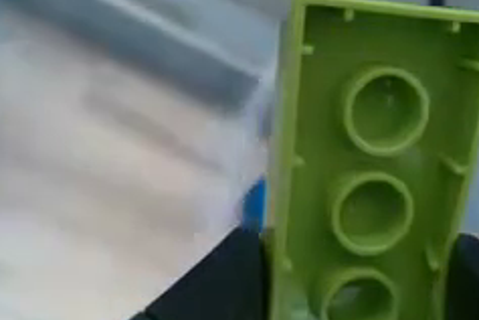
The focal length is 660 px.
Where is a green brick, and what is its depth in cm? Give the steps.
Position in the image: (387, 65)
Edges: (270, 196), (461, 218)
Size in pixels = √((461 − 270)² + (218 − 196)²) = 192 px
True size ≈ 3.1 cm
Distance from the camera = focal length × true size ÷ size in pixels = 660 × 3.1 ÷ 192 = 10.7 cm
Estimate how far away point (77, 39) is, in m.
0.366
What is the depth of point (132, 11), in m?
0.340
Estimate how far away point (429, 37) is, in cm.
10.2
